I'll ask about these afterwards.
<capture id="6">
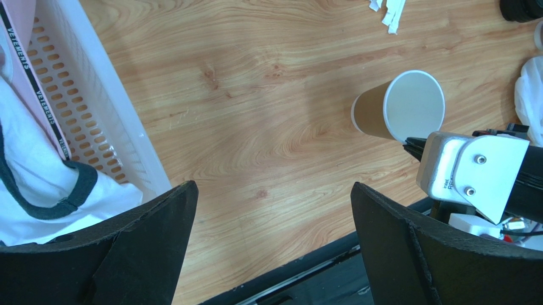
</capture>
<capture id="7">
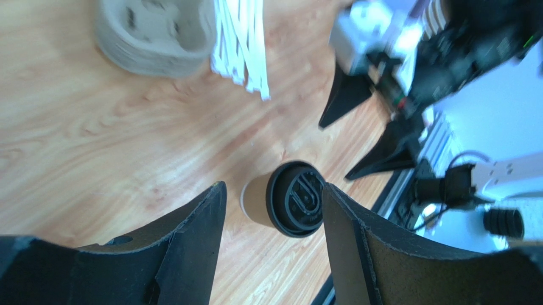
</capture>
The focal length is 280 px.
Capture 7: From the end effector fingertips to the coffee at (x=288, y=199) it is 156 millimetres.
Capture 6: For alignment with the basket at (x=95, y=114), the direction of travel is left.
